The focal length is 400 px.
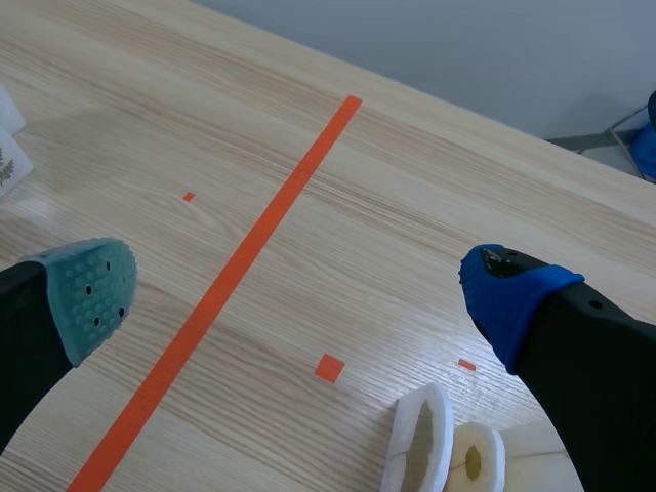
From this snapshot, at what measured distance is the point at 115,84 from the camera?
469 mm

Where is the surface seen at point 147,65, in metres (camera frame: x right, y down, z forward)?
(-0.233, -0.224, 0.495)

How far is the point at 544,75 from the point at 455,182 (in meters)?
1.004

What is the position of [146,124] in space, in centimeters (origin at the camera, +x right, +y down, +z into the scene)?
(-20.9, -13.4, 44.3)

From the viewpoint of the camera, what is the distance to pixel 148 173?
40.8cm

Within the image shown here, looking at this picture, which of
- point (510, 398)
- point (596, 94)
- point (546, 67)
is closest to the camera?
point (510, 398)

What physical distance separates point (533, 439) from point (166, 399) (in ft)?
0.889

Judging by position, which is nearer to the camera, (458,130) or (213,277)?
(213,277)

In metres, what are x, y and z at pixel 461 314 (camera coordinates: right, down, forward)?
(0.118, 0.064, 0.371)

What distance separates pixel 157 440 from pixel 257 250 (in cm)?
17.3

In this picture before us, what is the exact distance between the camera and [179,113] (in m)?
0.459

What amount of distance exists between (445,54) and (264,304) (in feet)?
3.296

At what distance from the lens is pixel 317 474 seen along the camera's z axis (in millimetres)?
288

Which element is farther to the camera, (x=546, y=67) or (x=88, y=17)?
(x=546, y=67)

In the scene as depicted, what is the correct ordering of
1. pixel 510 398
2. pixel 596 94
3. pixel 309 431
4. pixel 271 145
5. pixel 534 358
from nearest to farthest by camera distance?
pixel 534 358
pixel 309 431
pixel 510 398
pixel 271 145
pixel 596 94

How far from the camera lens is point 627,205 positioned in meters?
0.474

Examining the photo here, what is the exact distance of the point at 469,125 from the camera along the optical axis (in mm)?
512

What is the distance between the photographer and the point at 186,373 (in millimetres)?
312

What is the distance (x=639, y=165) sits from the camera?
151.1 centimetres

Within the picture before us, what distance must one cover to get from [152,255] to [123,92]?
229mm

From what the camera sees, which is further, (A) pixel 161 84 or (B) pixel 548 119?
(B) pixel 548 119

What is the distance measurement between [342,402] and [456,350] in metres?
0.111

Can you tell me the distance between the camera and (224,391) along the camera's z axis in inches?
12.19
